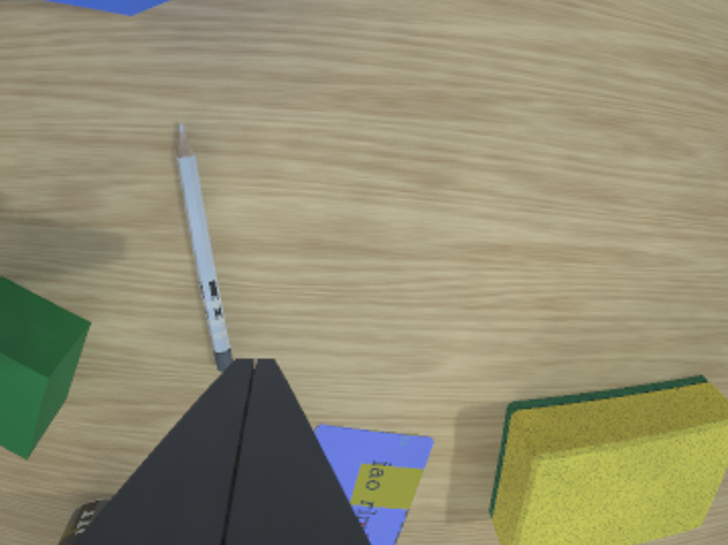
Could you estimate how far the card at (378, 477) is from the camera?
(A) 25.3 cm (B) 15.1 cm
(A)
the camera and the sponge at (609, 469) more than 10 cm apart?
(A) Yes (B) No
(A)
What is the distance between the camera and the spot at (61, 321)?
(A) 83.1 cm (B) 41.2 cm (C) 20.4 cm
(C)
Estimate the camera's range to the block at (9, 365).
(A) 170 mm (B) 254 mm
(A)
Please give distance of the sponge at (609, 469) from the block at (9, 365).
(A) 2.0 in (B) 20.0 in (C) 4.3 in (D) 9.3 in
(D)
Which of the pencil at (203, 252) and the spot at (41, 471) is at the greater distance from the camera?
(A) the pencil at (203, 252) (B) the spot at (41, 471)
(B)
